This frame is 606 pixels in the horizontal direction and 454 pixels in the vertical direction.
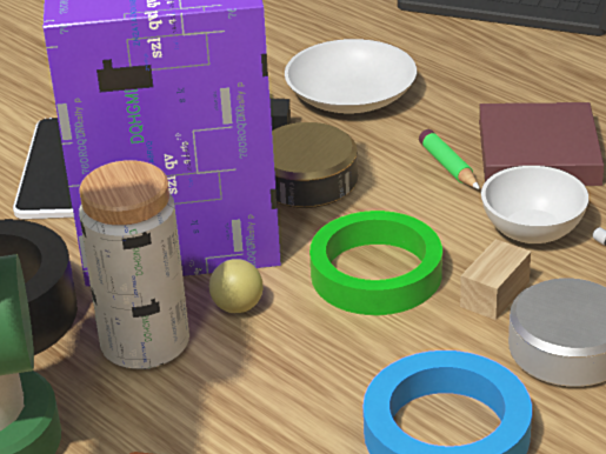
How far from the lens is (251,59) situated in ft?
3.342

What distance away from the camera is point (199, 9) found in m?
0.995

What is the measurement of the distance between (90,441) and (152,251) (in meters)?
0.134

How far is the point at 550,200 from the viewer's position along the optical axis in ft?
3.822

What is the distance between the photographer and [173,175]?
3.501ft

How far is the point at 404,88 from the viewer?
4.221 feet

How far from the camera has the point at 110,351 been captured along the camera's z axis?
102.9cm

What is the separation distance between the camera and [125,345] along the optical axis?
40.05 inches

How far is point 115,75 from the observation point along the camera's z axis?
1013mm

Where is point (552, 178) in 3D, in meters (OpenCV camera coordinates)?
(0.199, -0.039, 1.163)

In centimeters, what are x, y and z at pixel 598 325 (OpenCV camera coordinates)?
(20.3, 6.7, 100.0)

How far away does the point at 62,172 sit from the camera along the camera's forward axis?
1233 mm

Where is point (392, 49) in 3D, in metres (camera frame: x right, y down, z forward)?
(0.083, -0.164, 1.348)

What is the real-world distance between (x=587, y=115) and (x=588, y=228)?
0.450ft
